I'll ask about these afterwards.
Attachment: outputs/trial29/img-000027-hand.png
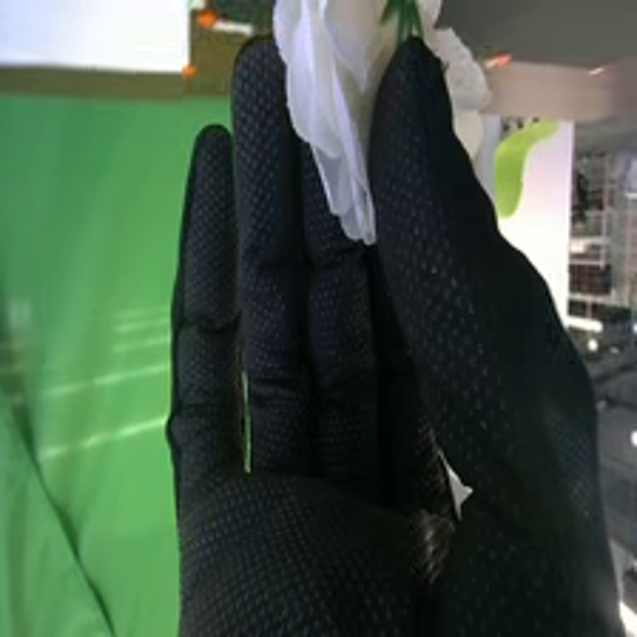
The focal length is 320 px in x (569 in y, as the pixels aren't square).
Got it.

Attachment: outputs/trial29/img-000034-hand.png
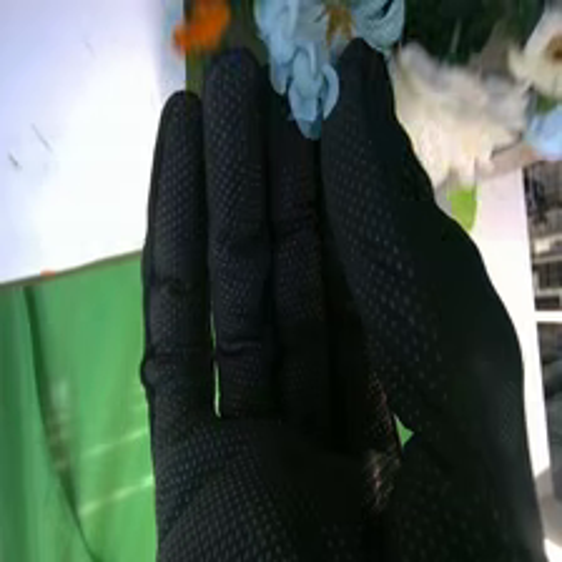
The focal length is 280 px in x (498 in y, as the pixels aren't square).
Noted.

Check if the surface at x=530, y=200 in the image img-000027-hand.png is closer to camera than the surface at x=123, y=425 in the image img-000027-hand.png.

Nope.

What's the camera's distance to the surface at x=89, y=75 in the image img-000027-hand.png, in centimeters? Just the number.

25.9

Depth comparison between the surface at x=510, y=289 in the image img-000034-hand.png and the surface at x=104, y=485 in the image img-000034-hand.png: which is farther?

surface at x=510, y=289 in the image img-000034-hand.png

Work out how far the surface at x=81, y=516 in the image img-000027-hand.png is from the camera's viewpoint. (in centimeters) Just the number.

107.4

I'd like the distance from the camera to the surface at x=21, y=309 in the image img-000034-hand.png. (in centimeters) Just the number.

107.9

